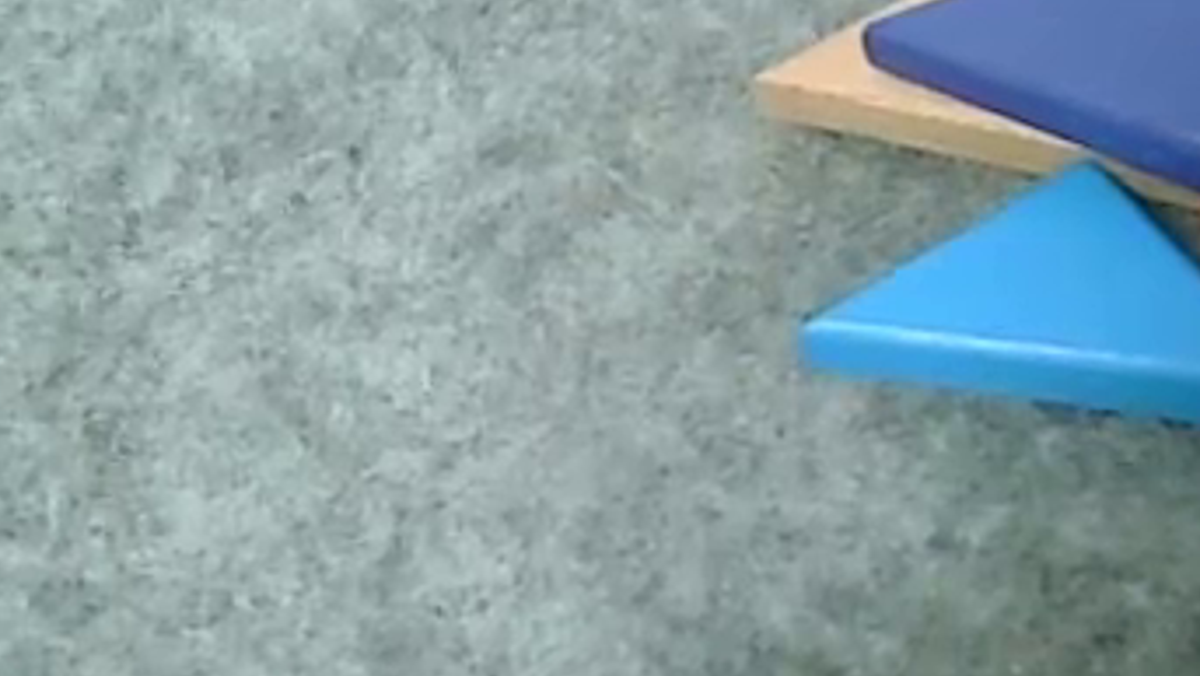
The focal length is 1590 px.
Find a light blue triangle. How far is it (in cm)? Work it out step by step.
Location: (1061, 299)
Edge pixels: (1055, 400), (1088, 165)
Span in the image = √((1088 − 1055)² + (400 − 165)²) = 237 px
True span ≈ 2.2 cm
Depth = focal length × true span ÷ span in the image = 1590 × 2.2 ÷ 237 = 14.8 cm
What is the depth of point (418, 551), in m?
0.16
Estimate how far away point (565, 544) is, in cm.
15.9
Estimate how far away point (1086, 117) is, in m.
0.14
